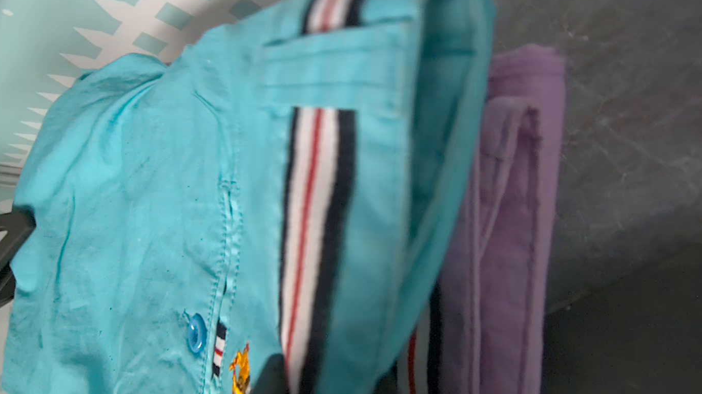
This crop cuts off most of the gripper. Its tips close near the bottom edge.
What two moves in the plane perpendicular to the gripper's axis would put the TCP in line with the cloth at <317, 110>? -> Left: 0.2 cm and up: 6.7 cm.
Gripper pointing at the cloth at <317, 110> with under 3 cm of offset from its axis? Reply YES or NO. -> NO.
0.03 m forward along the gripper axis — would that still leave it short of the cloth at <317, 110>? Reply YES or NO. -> NO.
